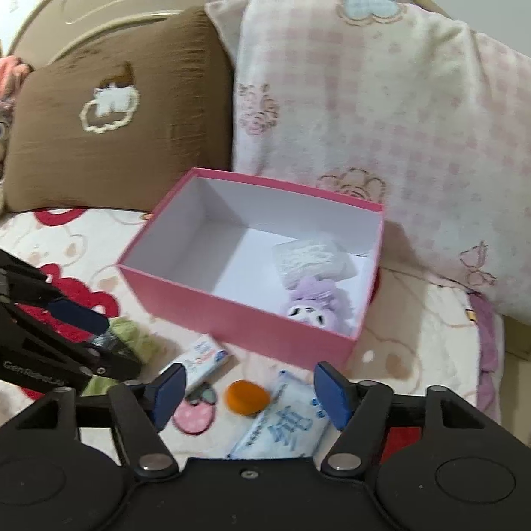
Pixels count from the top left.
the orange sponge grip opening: 2 inches
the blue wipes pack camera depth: 13 inches
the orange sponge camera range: 13 inches
